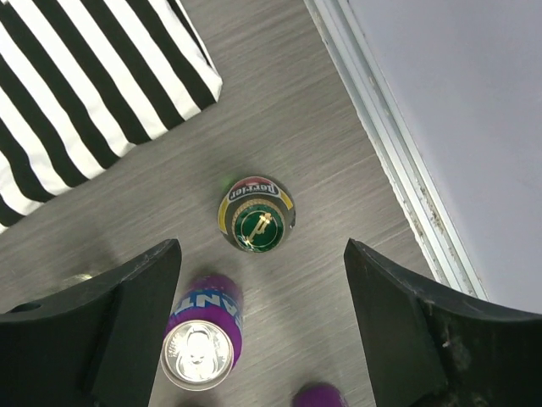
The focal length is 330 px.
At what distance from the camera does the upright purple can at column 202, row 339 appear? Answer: It's 24.3 centimetres away.
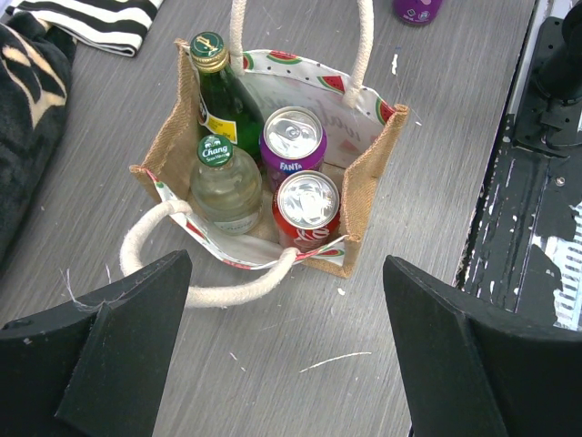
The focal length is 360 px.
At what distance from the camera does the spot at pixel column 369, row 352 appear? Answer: It's 38.6 centimetres away.
